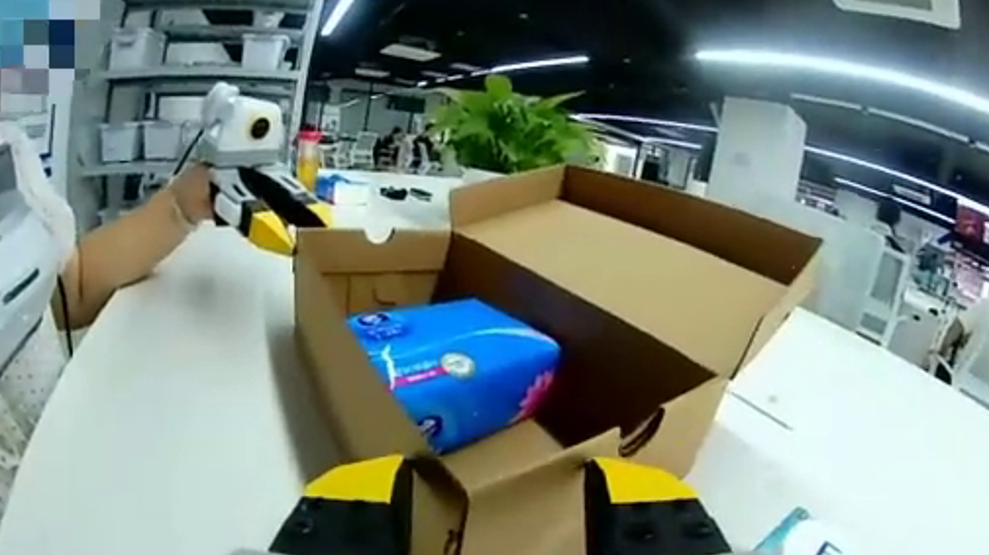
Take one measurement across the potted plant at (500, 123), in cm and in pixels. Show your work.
Real size ≈ 26.9 cm
Opposite edges: (439, 133), (568, 114)
Apparent size = √((568 − 439)² + (133 − 114)²) = 130 px
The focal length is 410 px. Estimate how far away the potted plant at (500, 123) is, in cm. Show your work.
Depth = focal length × real size / apparent size = 410 × 26.9 / 130 = 84.8 cm
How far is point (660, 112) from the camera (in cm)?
490.9
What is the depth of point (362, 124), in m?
5.228
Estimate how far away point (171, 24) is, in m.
2.275
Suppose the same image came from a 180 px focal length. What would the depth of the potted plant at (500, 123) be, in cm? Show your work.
Depth = focal length × real size / apparent size = 180 × 26.9 / 130 = 37.2 cm
